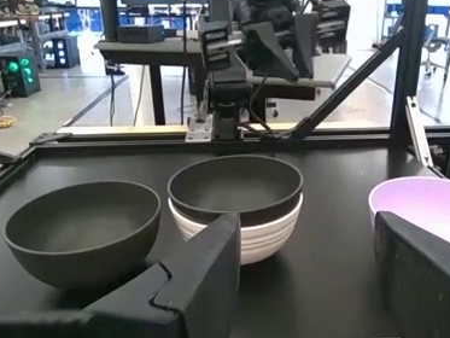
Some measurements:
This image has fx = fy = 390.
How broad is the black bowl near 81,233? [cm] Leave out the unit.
14.3
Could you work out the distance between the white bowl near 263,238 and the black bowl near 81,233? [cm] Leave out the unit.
22.3
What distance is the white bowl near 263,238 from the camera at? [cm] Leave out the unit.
39.9
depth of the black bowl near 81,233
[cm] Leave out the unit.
45.7
